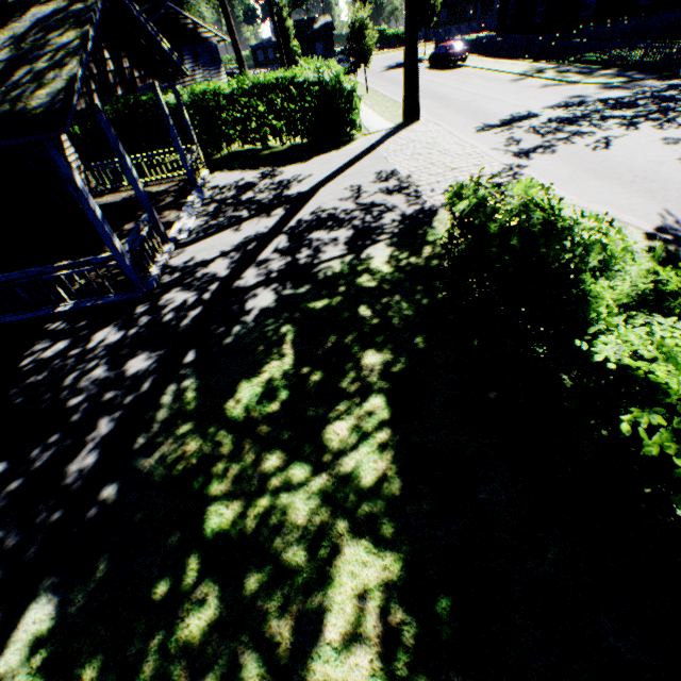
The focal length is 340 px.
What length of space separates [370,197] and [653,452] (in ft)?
33.9

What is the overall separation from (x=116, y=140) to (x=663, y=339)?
34.8 ft

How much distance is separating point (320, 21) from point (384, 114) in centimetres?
6315

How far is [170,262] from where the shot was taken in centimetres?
946

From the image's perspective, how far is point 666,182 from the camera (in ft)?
29.2

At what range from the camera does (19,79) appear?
6.06 metres

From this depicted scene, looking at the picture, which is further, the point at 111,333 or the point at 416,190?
the point at 416,190

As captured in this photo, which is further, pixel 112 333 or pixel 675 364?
pixel 112 333

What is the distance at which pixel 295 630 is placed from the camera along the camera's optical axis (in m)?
3.27

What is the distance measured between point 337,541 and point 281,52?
49.9 meters

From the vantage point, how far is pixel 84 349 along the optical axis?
703cm

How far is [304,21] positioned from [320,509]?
85.2 metres

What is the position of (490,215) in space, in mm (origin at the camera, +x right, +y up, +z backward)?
(1873, 1566, -4266)

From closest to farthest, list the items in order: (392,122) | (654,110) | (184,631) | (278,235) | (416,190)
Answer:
(184,631)
(278,235)
(416,190)
(654,110)
(392,122)

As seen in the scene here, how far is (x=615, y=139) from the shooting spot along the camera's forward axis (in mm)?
11703

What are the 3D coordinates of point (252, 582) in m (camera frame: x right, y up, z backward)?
(-0.93, -2.56, -3.61)

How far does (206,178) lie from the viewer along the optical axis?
49.6 ft

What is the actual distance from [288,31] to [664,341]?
68.6 m

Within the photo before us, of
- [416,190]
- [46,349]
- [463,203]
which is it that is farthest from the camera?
[416,190]

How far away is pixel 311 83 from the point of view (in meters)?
14.9

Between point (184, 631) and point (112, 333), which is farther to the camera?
point (112, 333)

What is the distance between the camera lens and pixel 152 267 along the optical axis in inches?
346

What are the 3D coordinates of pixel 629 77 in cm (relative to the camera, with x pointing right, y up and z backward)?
(1523, 1389, -1795)
